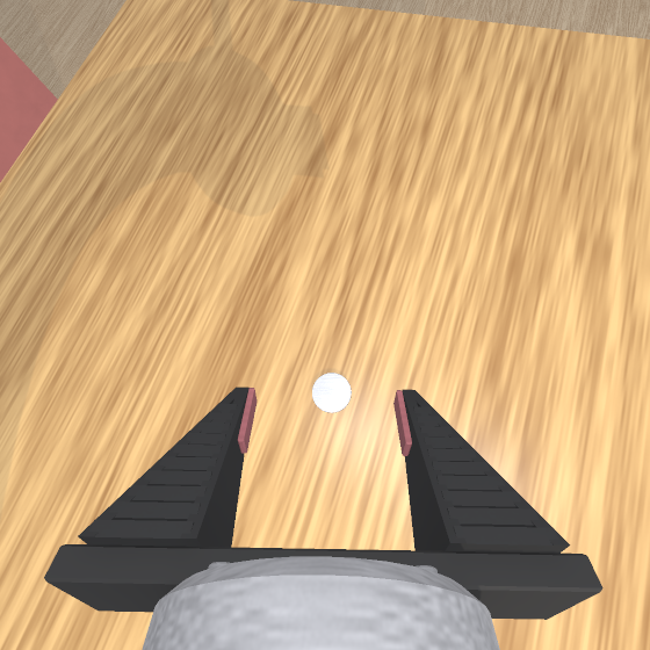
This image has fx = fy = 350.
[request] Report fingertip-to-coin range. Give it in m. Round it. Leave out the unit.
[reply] 0.12
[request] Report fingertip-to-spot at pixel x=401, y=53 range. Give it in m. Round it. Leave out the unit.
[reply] 0.33
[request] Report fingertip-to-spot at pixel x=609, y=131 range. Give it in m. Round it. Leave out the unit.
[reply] 0.31
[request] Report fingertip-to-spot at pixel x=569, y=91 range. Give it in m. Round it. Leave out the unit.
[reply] 0.32
